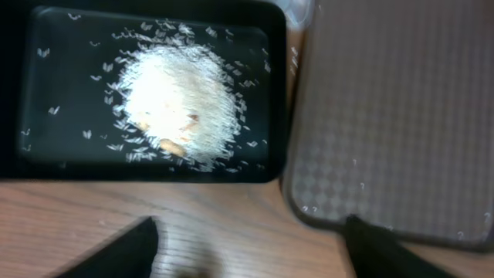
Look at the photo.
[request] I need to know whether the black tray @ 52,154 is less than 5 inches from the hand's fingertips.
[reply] No
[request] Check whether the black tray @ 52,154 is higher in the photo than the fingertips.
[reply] Yes
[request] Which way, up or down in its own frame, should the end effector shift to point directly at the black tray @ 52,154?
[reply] Down
